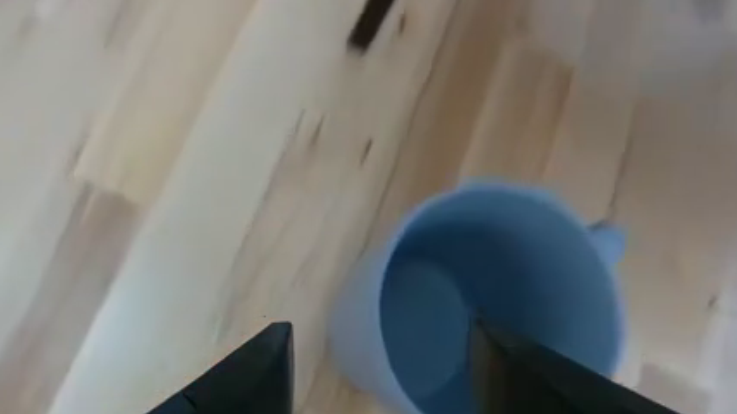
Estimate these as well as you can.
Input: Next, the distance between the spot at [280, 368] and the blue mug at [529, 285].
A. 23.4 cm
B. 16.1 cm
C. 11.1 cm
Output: B
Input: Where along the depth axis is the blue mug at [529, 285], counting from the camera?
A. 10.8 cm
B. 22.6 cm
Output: B
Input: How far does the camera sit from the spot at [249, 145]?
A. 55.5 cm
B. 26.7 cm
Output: B
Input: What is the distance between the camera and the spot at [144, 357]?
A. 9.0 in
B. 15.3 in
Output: A
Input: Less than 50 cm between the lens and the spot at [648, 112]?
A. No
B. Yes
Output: B
